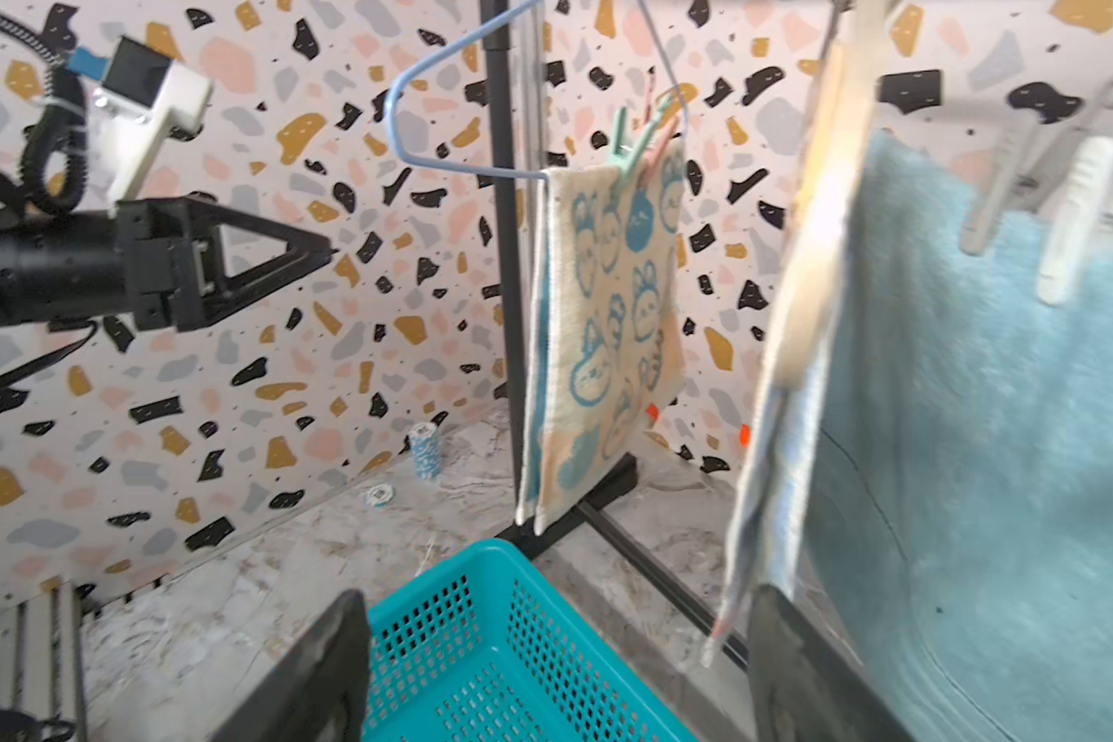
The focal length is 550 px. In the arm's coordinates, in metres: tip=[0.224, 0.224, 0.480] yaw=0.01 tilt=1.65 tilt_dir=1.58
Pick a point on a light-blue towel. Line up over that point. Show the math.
Light-blue towel: pixel (1058, 450)
Spot straight below the gripper: below the image
Gap right in the image: about 0.187 m
Gap up in the image: about 0.103 m
Image right, in the arm's axes = (cos(yaw), sin(yaw)) = (cos(0.01), sin(0.01)) = (1.000, 0.010)
Image up, in the arm's axes = (-sin(yaw), cos(yaw)) = (-0.010, 1.000)
Move = gap right * image right + gap up * image up = 0.187 * (1.000, 0.010) + 0.103 * (-0.010, 1.000) = (0.186, 0.105) m
Goal = tip + move = (0.224, 0.224) + (0.186, 0.105) = (0.410, 0.329) m
Distance to move = sqrt(0.186^2 + 0.105^2) = 0.214 m
Already lined up (within 0.02 m)? 0.214 >= 0.02, so no
